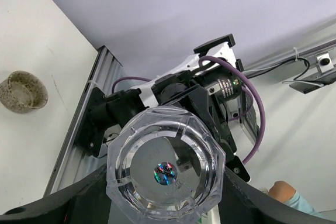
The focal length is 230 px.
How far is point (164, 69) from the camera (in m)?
0.814
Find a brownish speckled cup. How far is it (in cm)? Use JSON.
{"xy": [22, 92], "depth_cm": 43.1}
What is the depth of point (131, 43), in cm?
73.4
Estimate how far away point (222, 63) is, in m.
0.340
